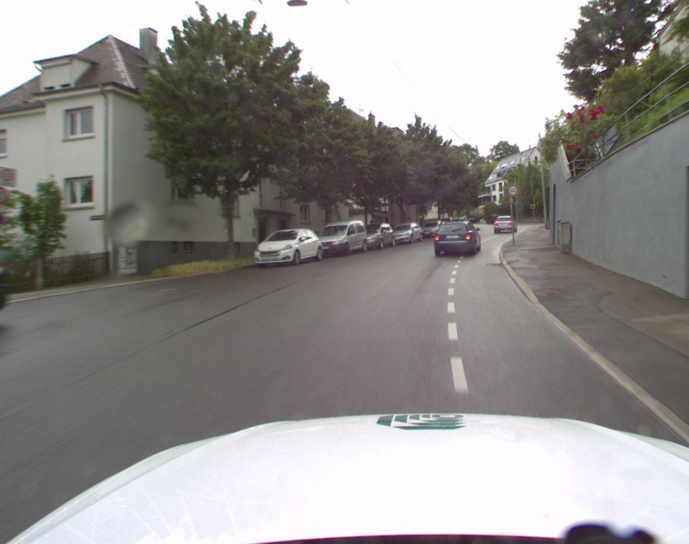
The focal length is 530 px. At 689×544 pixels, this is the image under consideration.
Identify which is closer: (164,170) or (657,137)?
(657,137)

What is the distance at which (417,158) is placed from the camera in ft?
151

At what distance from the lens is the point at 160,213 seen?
2421 centimetres

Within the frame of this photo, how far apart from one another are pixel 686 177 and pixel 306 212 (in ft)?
101

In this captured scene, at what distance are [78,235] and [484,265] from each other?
52.8 feet

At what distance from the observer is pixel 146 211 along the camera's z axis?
23470 millimetres

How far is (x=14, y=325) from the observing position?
8762 millimetres

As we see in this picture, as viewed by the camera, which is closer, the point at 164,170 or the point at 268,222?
the point at 164,170

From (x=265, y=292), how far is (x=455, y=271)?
624cm

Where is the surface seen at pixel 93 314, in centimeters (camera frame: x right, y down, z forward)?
(-415, 65, 968)

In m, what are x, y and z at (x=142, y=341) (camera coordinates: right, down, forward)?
(-2.48, 0.82, 7.19)

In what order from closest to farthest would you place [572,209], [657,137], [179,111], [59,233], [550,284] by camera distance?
[657,137] < [550,284] < [572,209] < [179,111] < [59,233]

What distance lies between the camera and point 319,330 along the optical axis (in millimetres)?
7405

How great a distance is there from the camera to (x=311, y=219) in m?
37.6

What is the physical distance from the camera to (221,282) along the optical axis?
14143mm

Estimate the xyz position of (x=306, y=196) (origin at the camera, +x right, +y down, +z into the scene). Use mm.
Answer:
(-1991, -4323, 30209)

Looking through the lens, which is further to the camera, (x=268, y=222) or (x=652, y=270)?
(x=268, y=222)

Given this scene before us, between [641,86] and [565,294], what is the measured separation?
32.3 ft

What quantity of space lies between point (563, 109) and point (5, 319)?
51.1 feet

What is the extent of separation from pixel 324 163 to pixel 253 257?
24.3 ft

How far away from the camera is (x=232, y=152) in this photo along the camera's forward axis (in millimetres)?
25079

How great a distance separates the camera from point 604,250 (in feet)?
41.8

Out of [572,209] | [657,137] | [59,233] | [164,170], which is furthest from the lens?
[164,170]
